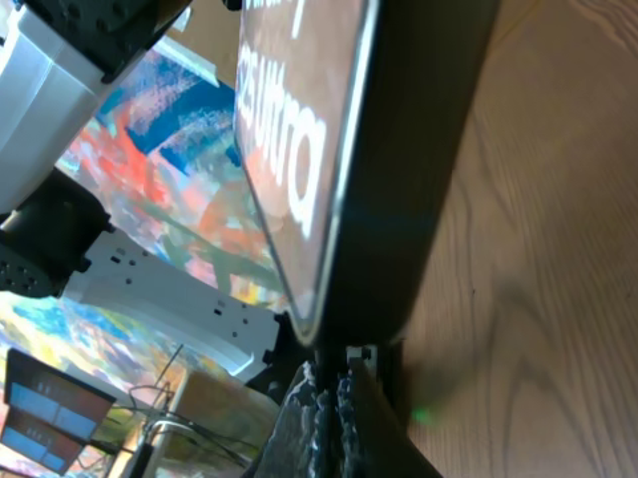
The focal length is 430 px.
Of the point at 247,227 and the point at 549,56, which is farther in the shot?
the point at 247,227

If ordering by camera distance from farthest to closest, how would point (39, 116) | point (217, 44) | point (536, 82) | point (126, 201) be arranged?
point (126, 201), point (217, 44), point (536, 82), point (39, 116)

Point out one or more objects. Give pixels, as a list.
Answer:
- phone (358, 159)

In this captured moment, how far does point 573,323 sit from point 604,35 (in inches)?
14.49

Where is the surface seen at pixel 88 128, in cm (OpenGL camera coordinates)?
(-53.5, 25.7, -99.3)

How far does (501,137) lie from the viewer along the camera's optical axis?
0.58m

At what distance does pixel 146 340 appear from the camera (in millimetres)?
1565

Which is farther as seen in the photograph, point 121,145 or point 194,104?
point 121,145

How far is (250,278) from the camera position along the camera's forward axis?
1254 millimetres

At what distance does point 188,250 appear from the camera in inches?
47.75

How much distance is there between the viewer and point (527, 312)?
0.40m

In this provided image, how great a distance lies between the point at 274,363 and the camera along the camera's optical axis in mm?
438

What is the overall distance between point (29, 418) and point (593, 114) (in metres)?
2.21

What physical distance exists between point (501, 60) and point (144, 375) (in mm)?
1676

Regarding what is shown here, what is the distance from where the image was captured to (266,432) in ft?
5.71

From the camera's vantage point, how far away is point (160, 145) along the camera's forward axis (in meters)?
0.99

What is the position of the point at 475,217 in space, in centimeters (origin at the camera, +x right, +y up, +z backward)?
(19.7, 2.8, -54.3)

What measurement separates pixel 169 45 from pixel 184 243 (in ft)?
1.78
